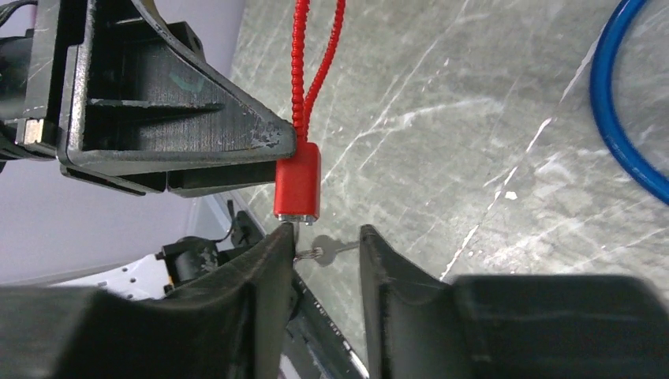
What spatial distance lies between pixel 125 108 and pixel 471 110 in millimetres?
252

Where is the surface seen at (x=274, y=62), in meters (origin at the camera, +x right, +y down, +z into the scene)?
(-0.098, -0.185, 0.505)

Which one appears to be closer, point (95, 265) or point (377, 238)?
point (377, 238)

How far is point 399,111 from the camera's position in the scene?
1.125 ft

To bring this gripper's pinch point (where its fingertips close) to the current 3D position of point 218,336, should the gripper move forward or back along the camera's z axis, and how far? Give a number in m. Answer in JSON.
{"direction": "back", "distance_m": 0.088}

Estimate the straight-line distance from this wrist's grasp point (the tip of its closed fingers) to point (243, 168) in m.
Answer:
0.058

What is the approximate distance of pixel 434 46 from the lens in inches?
12.30

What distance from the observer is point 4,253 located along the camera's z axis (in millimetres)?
576

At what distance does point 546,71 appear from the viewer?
0.809 feet

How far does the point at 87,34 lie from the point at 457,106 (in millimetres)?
261

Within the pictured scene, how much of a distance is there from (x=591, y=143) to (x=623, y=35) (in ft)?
0.225

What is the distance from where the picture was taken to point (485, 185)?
283 mm

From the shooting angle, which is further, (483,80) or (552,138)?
(483,80)

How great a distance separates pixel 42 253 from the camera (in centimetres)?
61.2

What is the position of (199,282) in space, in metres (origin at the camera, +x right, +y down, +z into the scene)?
(-0.036, 0.024, 0.087)

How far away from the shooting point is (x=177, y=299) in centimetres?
6.8

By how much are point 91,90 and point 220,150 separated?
5.4cm

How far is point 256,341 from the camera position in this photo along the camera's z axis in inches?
3.39

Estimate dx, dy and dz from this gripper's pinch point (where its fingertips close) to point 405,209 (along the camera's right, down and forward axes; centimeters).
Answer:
(7.1, 0.3, 19.2)

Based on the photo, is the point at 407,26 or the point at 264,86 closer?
the point at 407,26

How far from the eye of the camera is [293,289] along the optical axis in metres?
0.476

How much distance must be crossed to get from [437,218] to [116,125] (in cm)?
25.9

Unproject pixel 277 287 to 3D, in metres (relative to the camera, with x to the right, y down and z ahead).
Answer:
(-0.021, 0.034, 0.115)

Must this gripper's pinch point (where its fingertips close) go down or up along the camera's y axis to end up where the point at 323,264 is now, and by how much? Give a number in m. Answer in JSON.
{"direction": "down", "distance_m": 0.079}

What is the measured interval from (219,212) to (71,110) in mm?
545

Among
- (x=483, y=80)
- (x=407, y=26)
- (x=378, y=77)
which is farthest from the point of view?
(x=378, y=77)

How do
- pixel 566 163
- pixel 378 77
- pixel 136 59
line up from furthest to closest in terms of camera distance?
pixel 378 77 → pixel 566 163 → pixel 136 59
